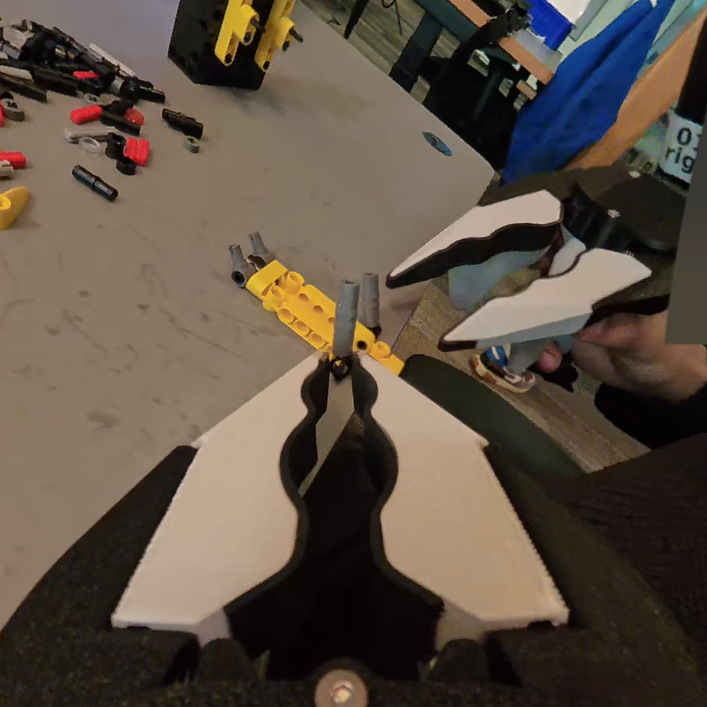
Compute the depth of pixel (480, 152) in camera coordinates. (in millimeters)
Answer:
about 1895 mm
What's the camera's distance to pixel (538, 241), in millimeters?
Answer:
about 242 mm
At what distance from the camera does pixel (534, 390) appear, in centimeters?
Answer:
about 185.3 cm
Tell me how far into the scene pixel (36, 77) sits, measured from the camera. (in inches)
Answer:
about 8.0 in
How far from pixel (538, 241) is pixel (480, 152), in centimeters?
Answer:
about 184.1 cm
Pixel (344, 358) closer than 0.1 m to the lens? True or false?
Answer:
false
